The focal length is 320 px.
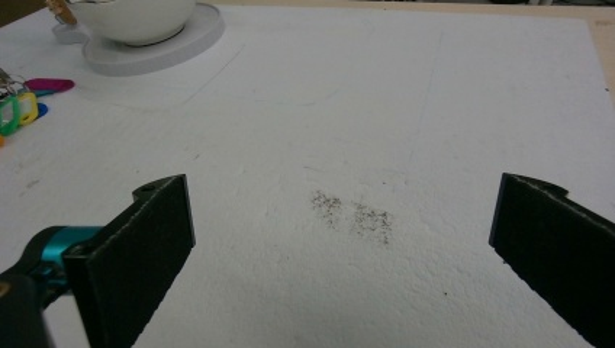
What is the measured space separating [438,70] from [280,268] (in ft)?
0.71

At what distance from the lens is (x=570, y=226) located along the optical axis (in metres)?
0.07

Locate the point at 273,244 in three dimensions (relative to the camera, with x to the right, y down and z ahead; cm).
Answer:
(-1.9, 3.9, 17.6)

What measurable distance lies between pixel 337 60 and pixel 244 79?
9.1 cm

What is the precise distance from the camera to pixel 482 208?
17.6 centimetres

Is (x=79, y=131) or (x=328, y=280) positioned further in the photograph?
(x=79, y=131)

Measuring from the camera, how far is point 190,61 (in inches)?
13.40

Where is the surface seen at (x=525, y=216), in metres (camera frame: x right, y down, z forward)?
(0.054, 0.011, 0.077)

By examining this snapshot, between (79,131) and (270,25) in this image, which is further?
(270,25)

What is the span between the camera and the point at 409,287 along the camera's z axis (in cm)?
15.1

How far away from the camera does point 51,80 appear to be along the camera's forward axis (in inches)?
13.46

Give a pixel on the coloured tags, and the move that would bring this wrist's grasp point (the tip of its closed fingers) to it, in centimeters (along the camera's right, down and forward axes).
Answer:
(21, 102), offset (-27.2, -7.2, 17.5)

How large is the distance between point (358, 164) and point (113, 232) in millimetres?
164

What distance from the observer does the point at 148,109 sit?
28.7 cm

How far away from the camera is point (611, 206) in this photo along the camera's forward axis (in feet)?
0.55

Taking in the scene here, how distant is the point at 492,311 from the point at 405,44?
0.25 meters

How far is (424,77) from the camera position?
0.27 meters

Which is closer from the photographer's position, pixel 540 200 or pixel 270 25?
pixel 540 200
